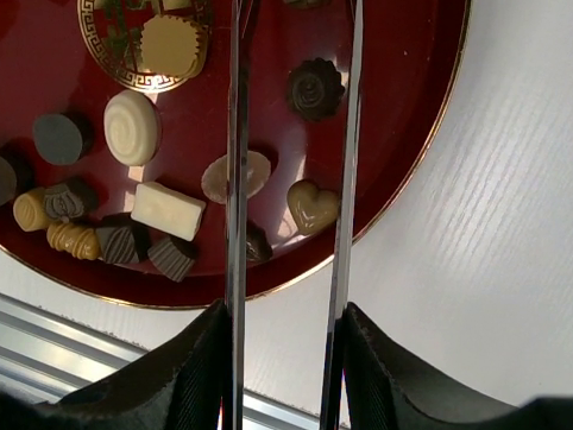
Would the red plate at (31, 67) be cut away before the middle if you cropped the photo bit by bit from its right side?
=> no
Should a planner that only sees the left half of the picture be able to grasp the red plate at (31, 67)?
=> yes
